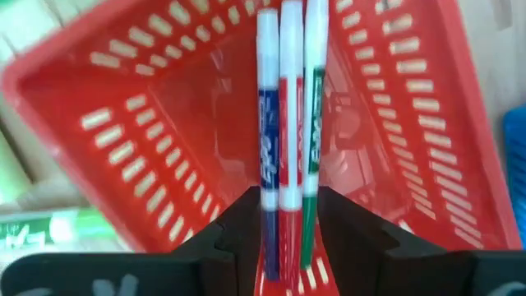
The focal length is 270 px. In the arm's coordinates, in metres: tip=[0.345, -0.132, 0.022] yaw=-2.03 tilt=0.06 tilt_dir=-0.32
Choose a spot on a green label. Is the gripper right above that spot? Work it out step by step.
Green label: at (315, 149)
Spot straight below the gripper: (287, 183)
Gap right in the picture ≈ 0.013 m
Gap up in the picture ≈ 0.015 m
Picture right, in the arm's axes = (cos(yaw), sin(yaw)) = (cos(-2.03), sin(-2.03)) = (-0.443, -0.896)
Picture up, in the arm's axes = (-sin(yaw), cos(yaw)) = (0.896, -0.443)
Move = gap right × picture right + gap up × picture up = 0.013 × (-0.443, -0.896) + 0.015 × (0.896, -0.443) = (0.008, -0.018) m
New position = tip + move = (0.345, -0.132) + (0.008, -0.018) = (0.353, -0.150) m
Distance to move = √(0.008² + (-0.018)²) = 0.01970 m
Lined up (within 0.02 m)? 0.01970 < 0.02, so yes
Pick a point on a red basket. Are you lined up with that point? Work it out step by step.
Red basket: at (132, 91)
Spot straight below the gripper: (287, 183)
Gap right in the picture ≈ -0.065 m
Gap up in the picture ≈ 0.041 m
Picture right, in the arm's axes = (cos(yaw), sin(yaw)) = (cos(-2.03), sin(-2.03)) = (-0.443, -0.896)
Picture up, in the arm's axes = (-sin(yaw), cos(yaw)) = (0.896, -0.443)
Move = gap right × picture right + gap up × picture up = -0.065 × (-0.443, -0.896) + 0.041 × (0.896, -0.443) = (0.066, 0.040) m
New position = tip + move = (0.345, -0.132) + (0.066, 0.040) = (0.411, -0.092) m
Distance to move = √(0.066² + 0.040²) = 0.077 m
Lined up (within 0.02 m)? 0.077 ≥ 0.02, so no
